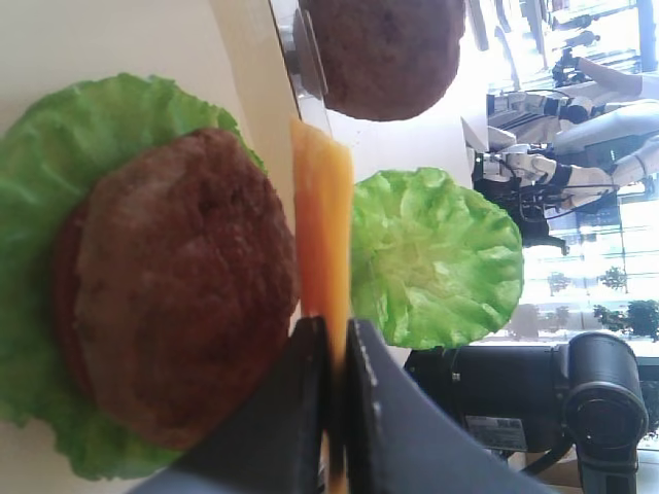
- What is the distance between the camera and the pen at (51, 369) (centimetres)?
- I can't spot any pen.
